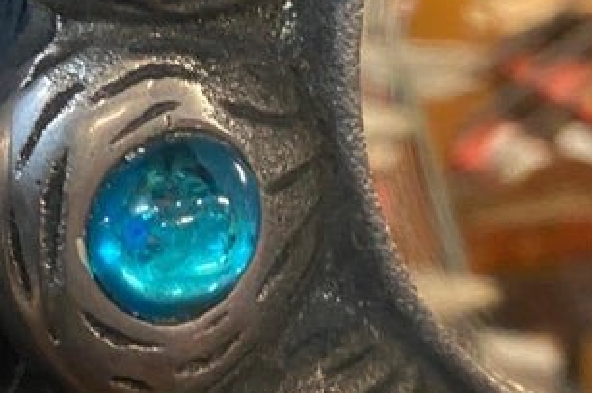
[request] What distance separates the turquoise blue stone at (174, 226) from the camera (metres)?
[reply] ~0.215 metres
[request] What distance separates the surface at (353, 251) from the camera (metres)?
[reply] ~0.228 metres
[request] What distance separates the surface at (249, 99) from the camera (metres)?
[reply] ~0.221 metres
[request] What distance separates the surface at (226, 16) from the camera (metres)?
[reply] ~0.223 metres
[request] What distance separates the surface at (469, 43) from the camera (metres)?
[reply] ~0.233 metres
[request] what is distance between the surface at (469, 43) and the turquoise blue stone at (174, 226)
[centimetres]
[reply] ~3.4 centimetres
